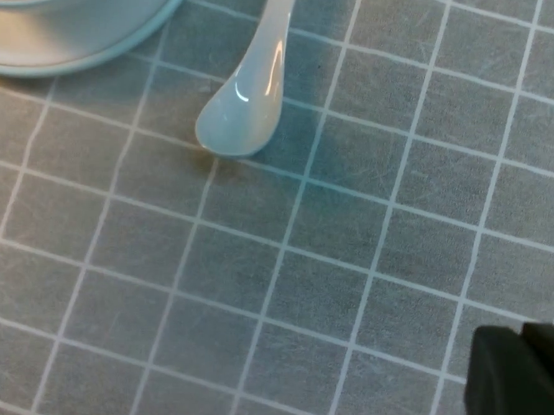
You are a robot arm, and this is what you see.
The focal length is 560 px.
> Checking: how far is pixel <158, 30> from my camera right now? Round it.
32 centimetres
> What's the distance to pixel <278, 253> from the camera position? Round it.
30 centimetres
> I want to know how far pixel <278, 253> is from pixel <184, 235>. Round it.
5 centimetres
